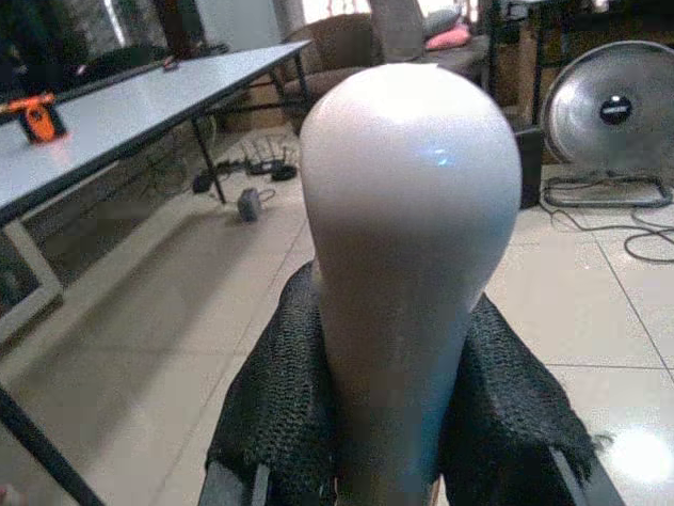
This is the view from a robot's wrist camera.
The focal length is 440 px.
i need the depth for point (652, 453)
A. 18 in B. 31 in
B

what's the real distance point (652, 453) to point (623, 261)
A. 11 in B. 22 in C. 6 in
B

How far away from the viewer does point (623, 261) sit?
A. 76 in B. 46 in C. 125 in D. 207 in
B

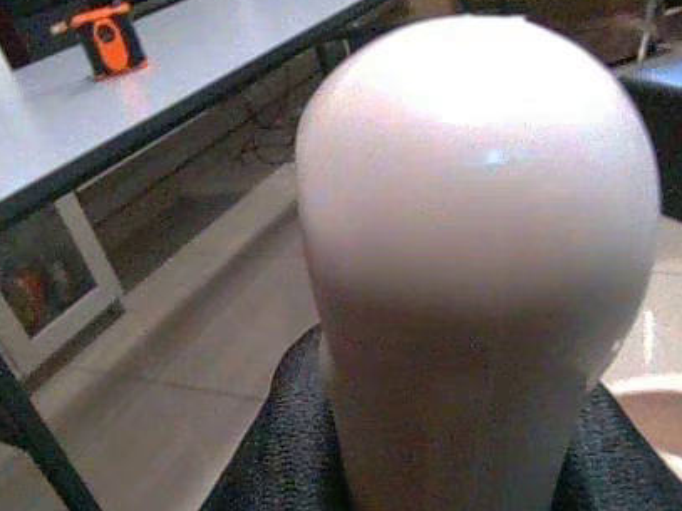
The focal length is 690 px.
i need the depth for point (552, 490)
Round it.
2 in

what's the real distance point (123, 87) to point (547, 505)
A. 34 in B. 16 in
A

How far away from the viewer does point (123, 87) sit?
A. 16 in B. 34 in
B

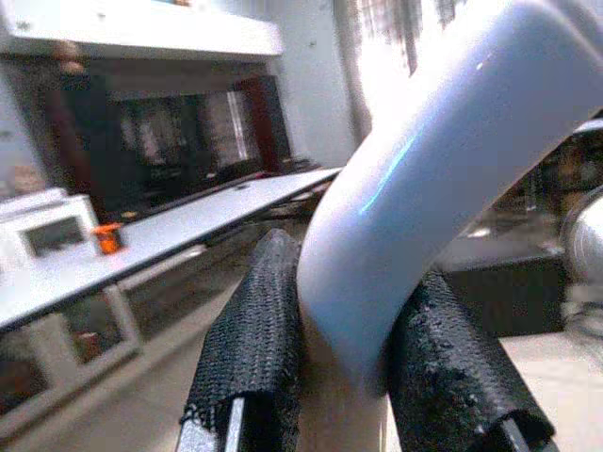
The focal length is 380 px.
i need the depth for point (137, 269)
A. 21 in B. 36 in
B

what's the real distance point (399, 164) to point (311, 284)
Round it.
1 in

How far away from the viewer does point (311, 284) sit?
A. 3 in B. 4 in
A

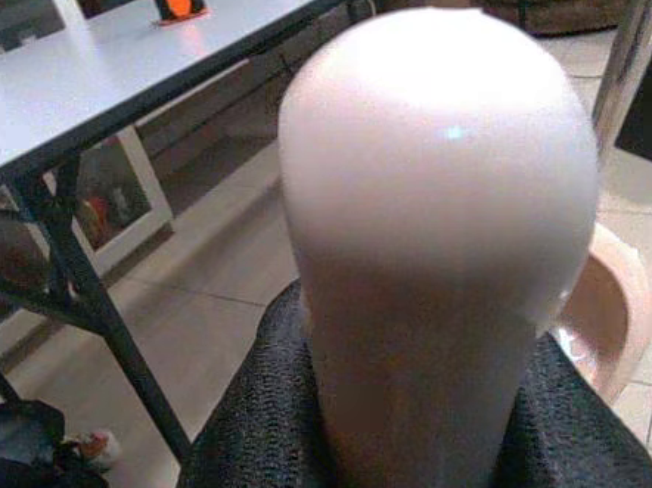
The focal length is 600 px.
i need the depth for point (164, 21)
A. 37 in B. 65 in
A

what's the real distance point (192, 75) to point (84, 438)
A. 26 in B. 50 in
A

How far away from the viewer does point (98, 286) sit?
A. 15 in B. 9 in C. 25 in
C

